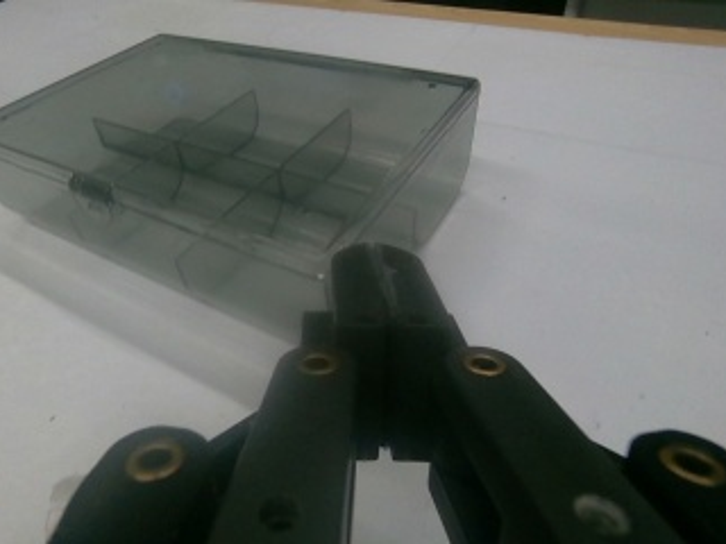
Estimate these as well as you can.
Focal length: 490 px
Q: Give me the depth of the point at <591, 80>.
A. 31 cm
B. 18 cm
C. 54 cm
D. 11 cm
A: A. 31 cm
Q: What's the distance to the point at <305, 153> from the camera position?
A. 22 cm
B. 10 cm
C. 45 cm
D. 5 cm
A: A. 22 cm
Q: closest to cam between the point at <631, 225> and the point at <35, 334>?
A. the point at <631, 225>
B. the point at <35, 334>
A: B. the point at <35, 334>
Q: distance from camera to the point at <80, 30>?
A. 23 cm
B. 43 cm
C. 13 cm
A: B. 43 cm
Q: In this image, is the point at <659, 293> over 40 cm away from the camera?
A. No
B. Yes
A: A. No
